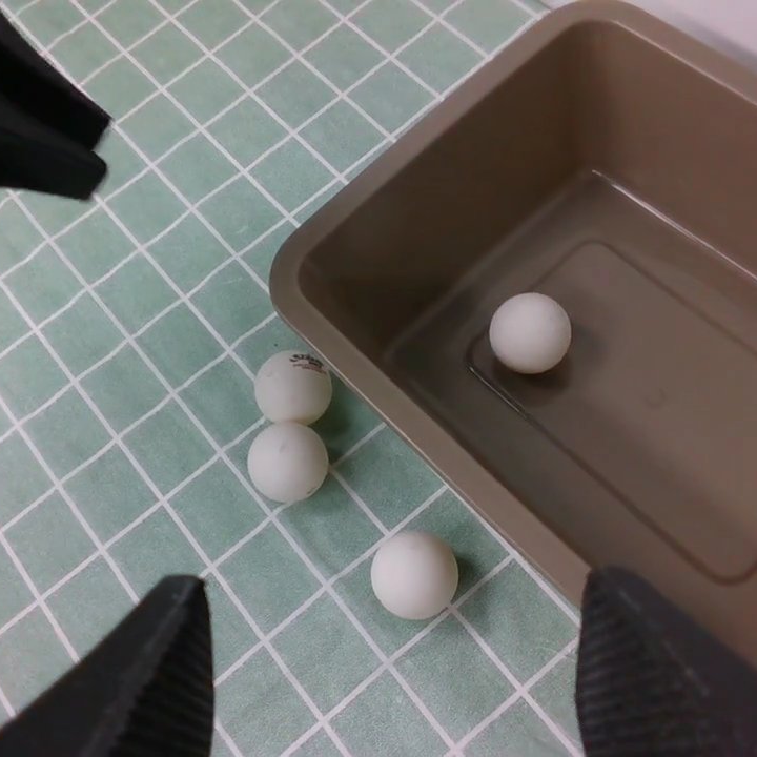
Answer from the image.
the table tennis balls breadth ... 4 centimeters.
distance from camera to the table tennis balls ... 47 centimeters.
